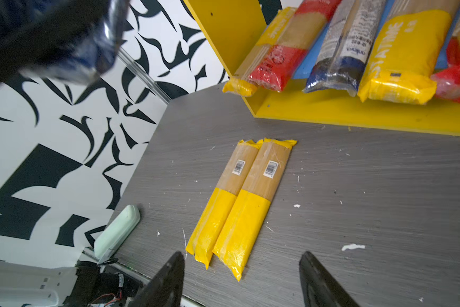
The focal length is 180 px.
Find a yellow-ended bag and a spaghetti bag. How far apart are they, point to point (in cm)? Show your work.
Yellow-ended bag: pixel (207, 230), depth ≈ 42.4 cm
Spaghetti bag: pixel (242, 225), depth ≈ 38.6 cm
Offset in the image plane ≈ 8.7 cm
Depth offset = 42.4 - 38.6 = 3.8 cm
Distance = √(offset in the image plane² + depth offset²) = √(8.7² + 3.8²) = 9.5 cm
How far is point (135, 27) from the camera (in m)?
0.716
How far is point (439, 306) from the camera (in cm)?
22.5
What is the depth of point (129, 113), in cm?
85.4
